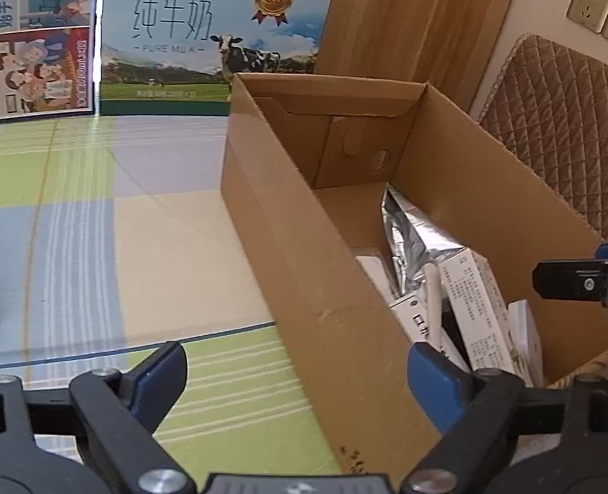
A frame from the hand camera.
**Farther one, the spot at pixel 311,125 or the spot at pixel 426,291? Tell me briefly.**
The spot at pixel 311,125 is further.

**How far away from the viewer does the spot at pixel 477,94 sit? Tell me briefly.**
That's 927 mm.

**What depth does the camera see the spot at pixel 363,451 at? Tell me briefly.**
Estimated at 239 mm.

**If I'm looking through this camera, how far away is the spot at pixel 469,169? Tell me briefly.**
The spot at pixel 469,169 sits about 419 mm away.

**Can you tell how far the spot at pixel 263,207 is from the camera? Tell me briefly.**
I'd estimate 337 mm.

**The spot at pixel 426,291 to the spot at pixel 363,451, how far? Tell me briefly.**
Roughly 127 mm in a straight line.

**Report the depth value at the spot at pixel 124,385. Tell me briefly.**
100 mm, roughly.

